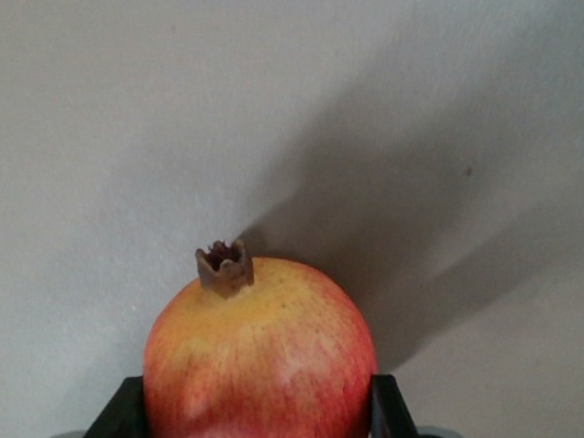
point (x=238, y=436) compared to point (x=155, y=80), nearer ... Point (x=238, y=436).
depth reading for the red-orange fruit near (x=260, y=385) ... 126 mm.
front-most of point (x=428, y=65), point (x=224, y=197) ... Point (x=428, y=65).
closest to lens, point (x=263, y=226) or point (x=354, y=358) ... Point (x=354, y=358).
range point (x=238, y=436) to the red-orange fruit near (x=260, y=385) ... 14 mm.
